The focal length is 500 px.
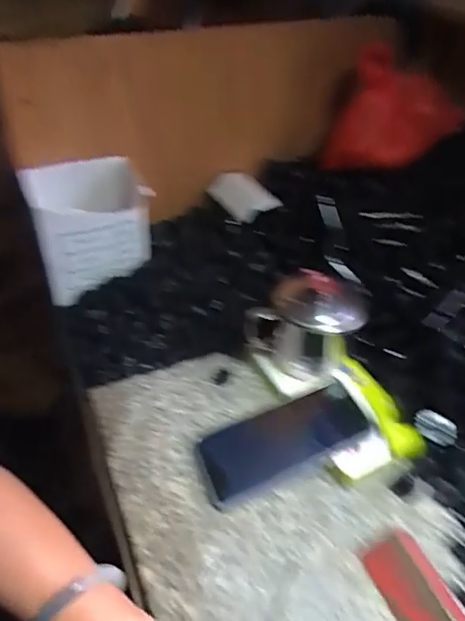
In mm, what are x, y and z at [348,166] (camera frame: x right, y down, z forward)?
(158, -196, 674)

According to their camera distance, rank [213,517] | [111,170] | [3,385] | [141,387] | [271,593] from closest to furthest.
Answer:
1. [271,593]
2. [213,517]
3. [141,387]
4. [111,170]
5. [3,385]

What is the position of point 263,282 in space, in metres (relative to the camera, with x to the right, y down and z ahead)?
(0.036, -0.033, 0.580)

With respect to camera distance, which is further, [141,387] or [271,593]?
[141,387]

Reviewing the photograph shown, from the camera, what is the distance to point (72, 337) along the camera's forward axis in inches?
22.26

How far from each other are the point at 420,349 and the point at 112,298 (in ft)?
1.13

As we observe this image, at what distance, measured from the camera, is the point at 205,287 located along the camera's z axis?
1.839 ft

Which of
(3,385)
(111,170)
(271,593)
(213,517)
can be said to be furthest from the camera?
(3,385)

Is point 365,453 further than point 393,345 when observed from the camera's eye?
No

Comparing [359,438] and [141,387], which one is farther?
[141,387]

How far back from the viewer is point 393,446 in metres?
0.47

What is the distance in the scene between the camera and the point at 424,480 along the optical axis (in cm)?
44.7

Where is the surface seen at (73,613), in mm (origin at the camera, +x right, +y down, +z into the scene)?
(-104, 199, 325)

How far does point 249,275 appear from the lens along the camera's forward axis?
583 millimetres

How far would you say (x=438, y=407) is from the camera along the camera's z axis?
47.3cm

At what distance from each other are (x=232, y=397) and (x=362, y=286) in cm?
20.2

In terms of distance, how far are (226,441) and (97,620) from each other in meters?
0.18

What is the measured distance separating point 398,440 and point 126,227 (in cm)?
37.0

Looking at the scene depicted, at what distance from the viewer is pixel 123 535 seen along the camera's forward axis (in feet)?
1.33

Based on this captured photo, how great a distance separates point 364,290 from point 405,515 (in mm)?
248

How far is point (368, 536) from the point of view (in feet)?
1.33

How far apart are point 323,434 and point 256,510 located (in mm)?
89

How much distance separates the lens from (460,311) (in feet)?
1.67
